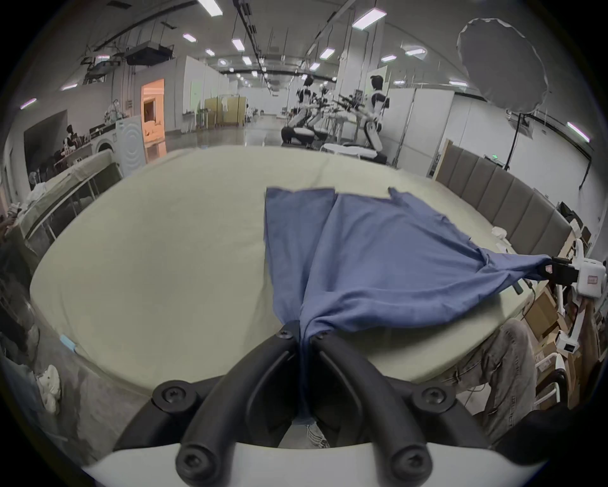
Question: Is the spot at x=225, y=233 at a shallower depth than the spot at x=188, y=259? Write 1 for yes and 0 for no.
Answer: 0

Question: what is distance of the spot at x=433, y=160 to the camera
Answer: 214.5 cm

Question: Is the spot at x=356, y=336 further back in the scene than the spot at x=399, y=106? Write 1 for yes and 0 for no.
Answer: 0

